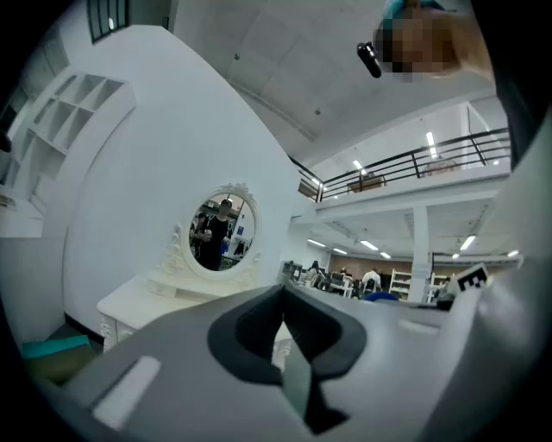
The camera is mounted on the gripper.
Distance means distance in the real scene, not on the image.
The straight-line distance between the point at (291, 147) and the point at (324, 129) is 58.7 in.
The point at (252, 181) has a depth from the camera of 40.9 in.
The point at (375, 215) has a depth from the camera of 94.5 in.
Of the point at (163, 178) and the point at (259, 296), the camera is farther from the point at (163, 178).
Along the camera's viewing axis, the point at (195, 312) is 2.2 in out.
